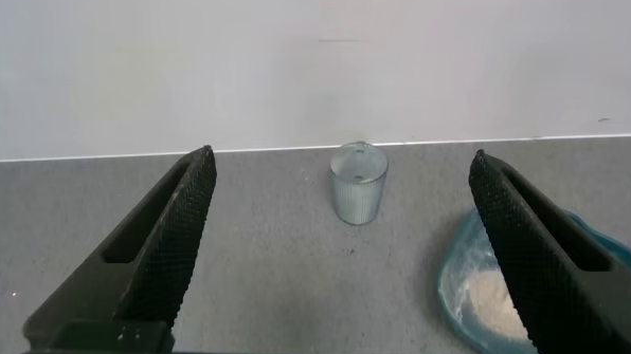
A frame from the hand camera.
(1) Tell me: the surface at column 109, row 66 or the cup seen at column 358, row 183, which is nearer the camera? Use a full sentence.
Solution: Between the surface at column 109, row 66 and the cup seen at column 358, row 183, the one closer to the camera is the cup seen at column 358, row 183.
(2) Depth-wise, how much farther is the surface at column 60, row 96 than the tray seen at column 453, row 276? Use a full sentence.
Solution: The surface at column 60, row 96 is more remote from the camera than the tray seen at column 453, row 276 by 17.2 centimeters.
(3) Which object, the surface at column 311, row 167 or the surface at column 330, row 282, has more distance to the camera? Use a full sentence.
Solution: In this photo, of the surface at column 311, row 167 and the surface at column 330, row 282, the more distant one is the surface at column 311, row 167.
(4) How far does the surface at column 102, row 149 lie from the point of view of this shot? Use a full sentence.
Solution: From the lens, the surface at column 102, row 149 is about 69.5 centimeters away.
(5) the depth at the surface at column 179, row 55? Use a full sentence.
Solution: The surface at column 179, row 55 appears at a camera distance of 54.7 centimeters.
